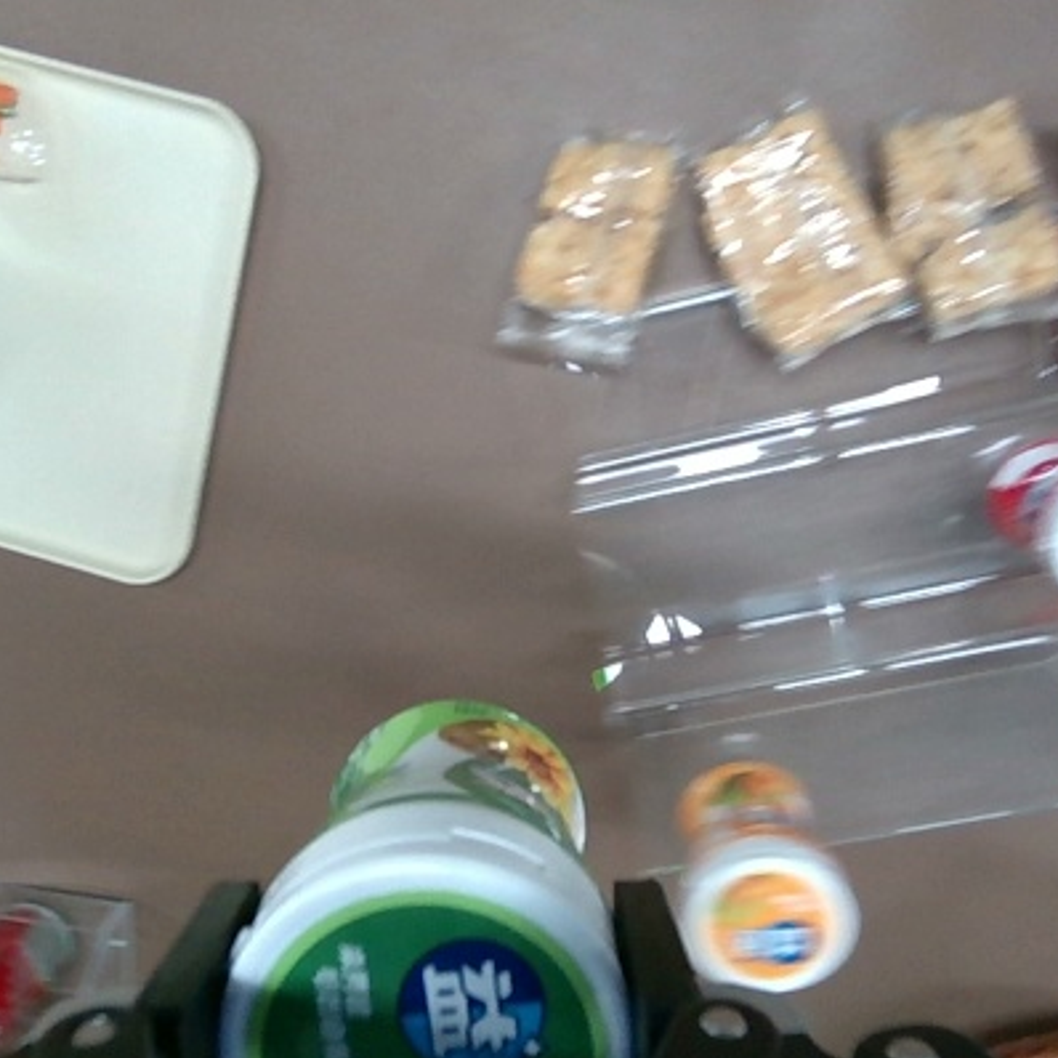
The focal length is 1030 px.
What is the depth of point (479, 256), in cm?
53.9
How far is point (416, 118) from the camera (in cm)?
52.7
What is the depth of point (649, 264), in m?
0.528
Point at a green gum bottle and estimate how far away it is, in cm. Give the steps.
Position in the image: (421, 1011)
Edges: (232, 952), (615, 952)
Span in pixels = 615 - 232 = 383 px
Actual span ≈ 4.8 cm
Depth = focal length * actual span / span in pixels = 1030 * 4.8 / 383 = 12.9 cm
